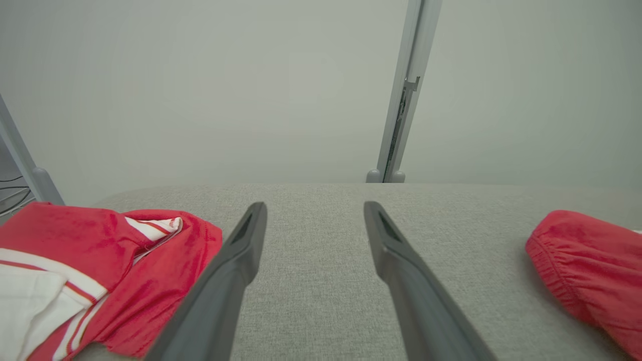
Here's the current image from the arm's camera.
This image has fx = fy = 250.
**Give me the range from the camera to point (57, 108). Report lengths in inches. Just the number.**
22.7

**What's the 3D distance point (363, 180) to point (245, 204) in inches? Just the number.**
19.3

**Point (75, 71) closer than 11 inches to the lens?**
no

